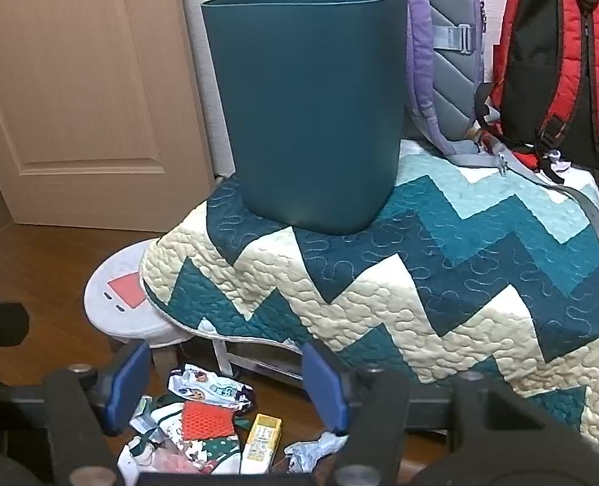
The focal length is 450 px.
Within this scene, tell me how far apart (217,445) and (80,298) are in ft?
2.06

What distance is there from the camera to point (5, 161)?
1.18m

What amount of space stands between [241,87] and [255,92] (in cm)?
2.0

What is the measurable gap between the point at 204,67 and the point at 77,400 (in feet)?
3.49

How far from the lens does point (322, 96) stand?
1.503ft

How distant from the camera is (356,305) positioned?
539 millimetres

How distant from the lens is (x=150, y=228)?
125.5 cm

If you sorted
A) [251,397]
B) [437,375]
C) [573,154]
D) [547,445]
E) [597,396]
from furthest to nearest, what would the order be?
[251,397] → [573,154] → [437,375] → [597,396] → [547,445]

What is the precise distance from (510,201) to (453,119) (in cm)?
17.4

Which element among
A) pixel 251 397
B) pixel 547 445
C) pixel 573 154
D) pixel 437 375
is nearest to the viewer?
pixel 547 445

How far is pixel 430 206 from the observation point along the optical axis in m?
0.62

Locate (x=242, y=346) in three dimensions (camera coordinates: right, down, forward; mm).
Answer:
(-98, 182, 772)

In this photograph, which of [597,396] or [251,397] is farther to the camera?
[251,397]

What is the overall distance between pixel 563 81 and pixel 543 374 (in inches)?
17.69

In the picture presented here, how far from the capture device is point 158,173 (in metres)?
1.13

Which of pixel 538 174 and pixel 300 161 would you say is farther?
pixel 538 174

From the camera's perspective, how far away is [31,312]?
40.20 inches

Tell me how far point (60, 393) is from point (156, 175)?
3.691 feet

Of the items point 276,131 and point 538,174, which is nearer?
point 276,131

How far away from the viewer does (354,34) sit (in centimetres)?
41.0

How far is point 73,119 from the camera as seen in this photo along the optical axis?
3.457 ft

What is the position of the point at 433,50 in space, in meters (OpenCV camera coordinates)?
(0.210, -0.286, 0.615)

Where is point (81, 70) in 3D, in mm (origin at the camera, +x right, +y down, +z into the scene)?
(-524, -434, 959)
